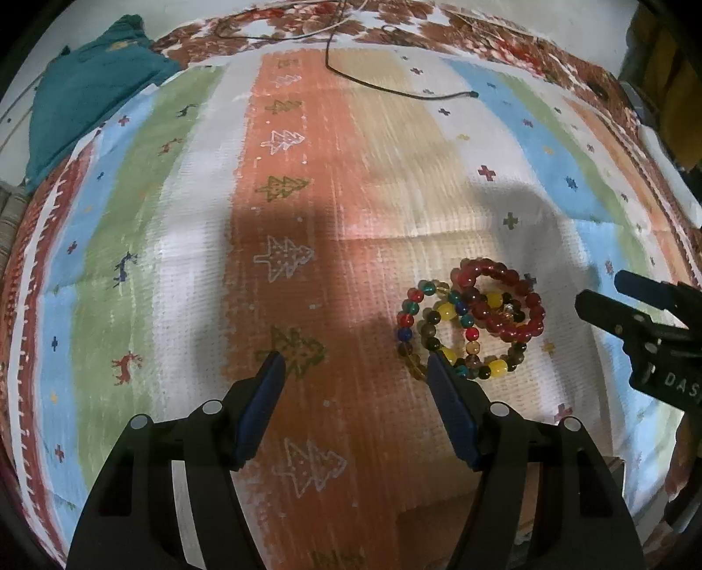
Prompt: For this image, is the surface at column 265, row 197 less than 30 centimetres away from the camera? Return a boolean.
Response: true

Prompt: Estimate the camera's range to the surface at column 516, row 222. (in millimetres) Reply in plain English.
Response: Relative to the camera, the surface at column 516, row 222 sits at a depth of 203 millimetres.

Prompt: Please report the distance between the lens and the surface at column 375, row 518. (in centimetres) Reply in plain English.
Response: The estimated depth of the surface at column 375, row 518 from the camera is 11.9 centimetres.

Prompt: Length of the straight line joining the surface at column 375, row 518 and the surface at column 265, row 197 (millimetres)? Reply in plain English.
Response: A straight line from the surface at column 375, row 518 to the surface at column 265, row 197 would be 238 millimetres long.

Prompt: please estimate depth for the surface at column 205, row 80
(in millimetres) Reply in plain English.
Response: Relative to the camera, the surface at column 205, row 80 sits at a depth of 275 millimetres.

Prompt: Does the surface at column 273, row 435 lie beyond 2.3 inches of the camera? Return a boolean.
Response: true

